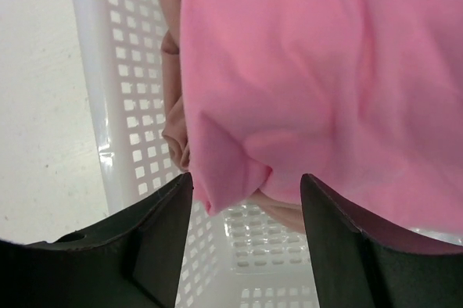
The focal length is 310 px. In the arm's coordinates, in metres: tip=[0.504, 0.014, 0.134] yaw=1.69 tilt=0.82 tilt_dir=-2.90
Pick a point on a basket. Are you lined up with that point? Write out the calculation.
Basket: pixel (246, 276)
Where the gripper would land if lowered straight down: (257, 166)
Gap right in the picture: about -0.018 m
Gap up in the picture: about -0.114 m
Picture right, in the arm's axes = (cos(yaw), sin(yaw)) = (cos(1.69), sin(1.69)) = (-0.119, 0.993)
Picture up, in the arm's axes = (-sin(yaw), cos(yaw)) = (-0.993, -0.119)
Move = gap right * picture right + gap up * picture up = -0.018 * (-0.119, 0.993) + (-0.114) * (-0.993, -0.119) = (0.115, -0.004) m
Goal = tip + move = (0.504, 0.014) + (0.115, -0.004) = (0.619, 0.010) m
Length of the move = sqrt(0.115^2 + (-0.004)^2) = 0.115 m
Lined up (within 0.02 m)? 0.115 >= 0.02, so no
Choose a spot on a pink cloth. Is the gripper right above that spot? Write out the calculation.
Pink cloth: pixel (337, 66)
Where the gripper would land if lowered straight down: (257, 166)
Gap right in the picture: about 0.047 m
Gap up in the picture: about 0.060 m
Picture right, in the arm's axes = (cos(yaw), sin(yaw)) = (cos(1.69), sin(1.69)) = (-0.119, 0.993)
Picture up, in the arm's axes = (-sin(yaw), cos(yaw)) = (-0.993, -0.119)
Move = gap right * picture right + gap up * picture up = 0.047 * (-0.119, 0.993) + 0.060 * (-0.993, -0.119) = (-0.065, 0.040) m
Goal = tip + move = (0.504, 0.014) + (-0.065, 0.040) = (0.439, 0.054) m
Length of the move = sqrt((-0.065)^2 + 0.040^2) = 0.076 m
Lined up (within 0.02 m)? 0.076 >= 0.02, so no
